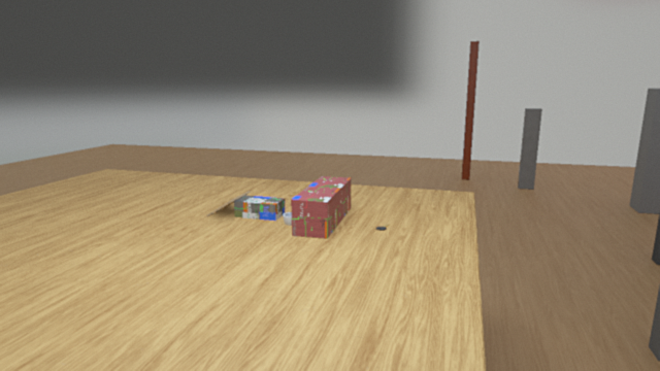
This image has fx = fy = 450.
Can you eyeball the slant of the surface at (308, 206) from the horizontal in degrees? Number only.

90

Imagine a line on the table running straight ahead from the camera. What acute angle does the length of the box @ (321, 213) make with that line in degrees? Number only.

15

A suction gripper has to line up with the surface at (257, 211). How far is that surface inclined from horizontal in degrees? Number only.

90

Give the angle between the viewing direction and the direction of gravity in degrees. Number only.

77

